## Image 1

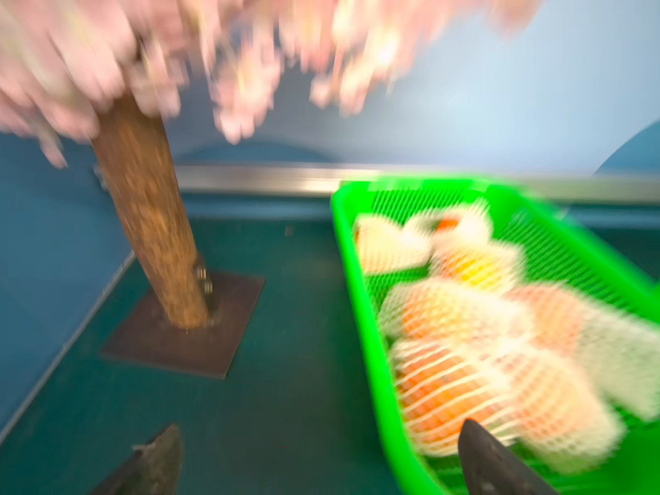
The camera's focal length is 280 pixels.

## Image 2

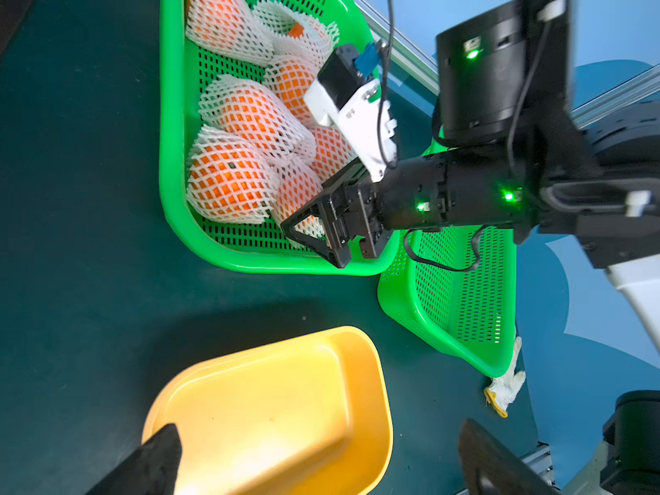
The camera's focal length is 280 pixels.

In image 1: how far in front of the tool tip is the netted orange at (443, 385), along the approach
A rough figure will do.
The axial distance from the jaws to the netted orange at (443, 385) is 8 cm.
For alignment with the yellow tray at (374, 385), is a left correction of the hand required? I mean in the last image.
No
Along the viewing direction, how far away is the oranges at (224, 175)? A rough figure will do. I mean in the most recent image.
The oranges at (224, 175) is at a depth of 25 cm.
